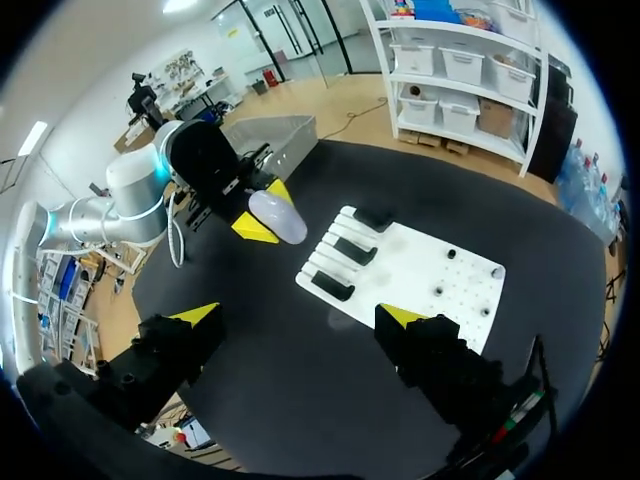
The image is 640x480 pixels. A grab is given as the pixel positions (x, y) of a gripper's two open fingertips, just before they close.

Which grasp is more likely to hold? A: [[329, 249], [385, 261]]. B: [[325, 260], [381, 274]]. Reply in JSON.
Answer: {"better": "A", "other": "slips"}

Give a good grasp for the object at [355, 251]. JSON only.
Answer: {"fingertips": [[349, 267], [362, 244]]}

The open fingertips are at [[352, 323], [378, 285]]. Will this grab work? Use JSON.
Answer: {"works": false, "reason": "slips"}

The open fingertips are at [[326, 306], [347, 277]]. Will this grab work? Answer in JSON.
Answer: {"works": true}

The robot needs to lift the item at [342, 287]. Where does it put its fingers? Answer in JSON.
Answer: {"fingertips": [[328, 303], [344, 278]]}

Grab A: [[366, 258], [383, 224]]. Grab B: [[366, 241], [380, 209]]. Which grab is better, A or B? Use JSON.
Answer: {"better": "B", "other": "finger_hits_object"}

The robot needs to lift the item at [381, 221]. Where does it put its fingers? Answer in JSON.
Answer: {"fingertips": [[368, 237], [378, 212]]}

